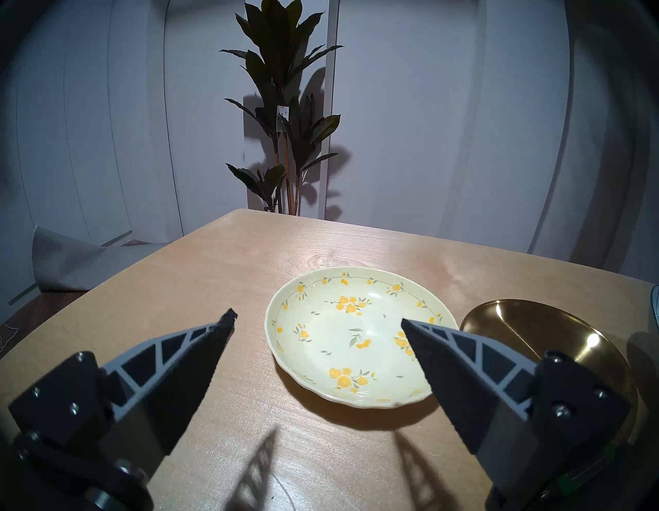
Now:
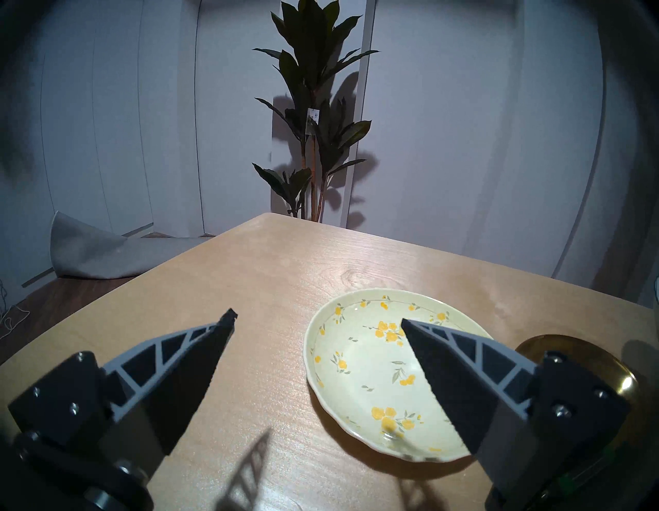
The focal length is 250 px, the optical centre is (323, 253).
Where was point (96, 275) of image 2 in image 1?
[79, 287]
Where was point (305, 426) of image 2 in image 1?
[270, 389]
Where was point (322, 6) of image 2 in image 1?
[285, 5]
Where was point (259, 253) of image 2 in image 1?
[230, 246]
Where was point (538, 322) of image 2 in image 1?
[495, 290]
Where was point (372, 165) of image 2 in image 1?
[345, 159]
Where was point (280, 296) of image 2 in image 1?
[249, 282]
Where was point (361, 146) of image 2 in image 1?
[333, 140]
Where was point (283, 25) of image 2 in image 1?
[248, 26]
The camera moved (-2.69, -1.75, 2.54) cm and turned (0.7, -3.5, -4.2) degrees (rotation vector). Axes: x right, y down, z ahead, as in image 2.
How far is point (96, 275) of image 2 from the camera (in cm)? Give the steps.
Same point in image 1: (79, 287)
Lens distortion: too large to triangulate
Depth by eye ≈ 144.2 cm
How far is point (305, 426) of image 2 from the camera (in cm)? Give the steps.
Same point in image 1: (270, 389)
Lens distortion: too large to triangulate
Depth by eye ≈ 17.6 cm
